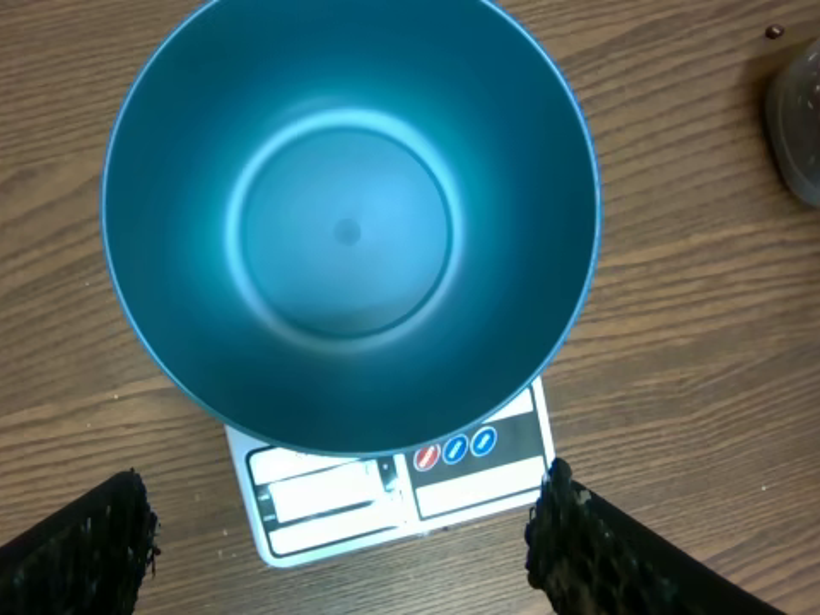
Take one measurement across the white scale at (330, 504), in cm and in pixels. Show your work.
Physical size ≈ 15.2 cm
Edge pixels: (244, 499), (553, 451)
Size in the image = √((553 − 244)² + (499 − 451)²) = 313 px
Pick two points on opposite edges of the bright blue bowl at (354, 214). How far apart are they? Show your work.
Physical size ≈ 16.6 cm
Edge pixels: (103, 227), (598, 227)
Size in the image = 598 − 103 = 495 px
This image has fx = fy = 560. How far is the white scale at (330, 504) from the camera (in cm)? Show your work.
Depth = focal length × physical size ÷ size in the image = 560 × 15.2 ÷ 313 = 27.2 cm
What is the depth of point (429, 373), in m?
0.226
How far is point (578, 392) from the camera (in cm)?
29.3
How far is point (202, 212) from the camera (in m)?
0.233
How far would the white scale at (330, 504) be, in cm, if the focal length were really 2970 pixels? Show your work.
Depth = focal length × physical size ÷ size in the image = 2970 × 15.2 ÷ 313 = 144.2 cm
